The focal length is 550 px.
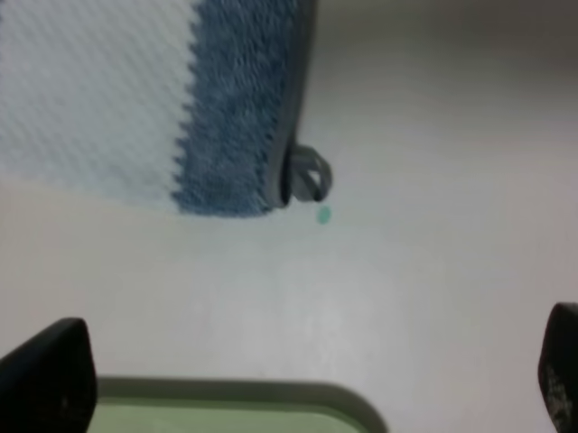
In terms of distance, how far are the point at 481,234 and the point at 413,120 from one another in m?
0.06

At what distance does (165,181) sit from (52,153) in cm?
5.9

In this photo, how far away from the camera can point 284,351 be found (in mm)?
264

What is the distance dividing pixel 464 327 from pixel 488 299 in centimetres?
1.6

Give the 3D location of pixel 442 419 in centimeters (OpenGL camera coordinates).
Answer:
(7.1, -9.5, -25.6)

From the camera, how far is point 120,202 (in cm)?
26.4

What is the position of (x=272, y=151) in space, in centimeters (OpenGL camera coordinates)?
(-0.7, 2.6, -23.1)

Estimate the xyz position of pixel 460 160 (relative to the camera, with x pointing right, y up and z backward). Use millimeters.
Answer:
(73, 23, -233)

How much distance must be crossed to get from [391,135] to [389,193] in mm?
25

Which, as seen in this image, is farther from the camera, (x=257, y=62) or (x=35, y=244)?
(x=35, y=244)

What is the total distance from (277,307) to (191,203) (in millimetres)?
63

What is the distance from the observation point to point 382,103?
0.770ft

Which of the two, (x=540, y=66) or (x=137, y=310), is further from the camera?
(x=137, y=310)

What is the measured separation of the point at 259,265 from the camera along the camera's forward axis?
0.26 m

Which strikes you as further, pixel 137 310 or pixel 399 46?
pixel 137 310

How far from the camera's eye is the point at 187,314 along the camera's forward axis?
0.27 metres

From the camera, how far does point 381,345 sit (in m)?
0.25

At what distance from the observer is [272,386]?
268mm

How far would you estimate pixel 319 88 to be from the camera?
0.24 metres

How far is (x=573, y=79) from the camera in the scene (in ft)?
0.72

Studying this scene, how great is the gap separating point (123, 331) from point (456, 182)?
0.18 m
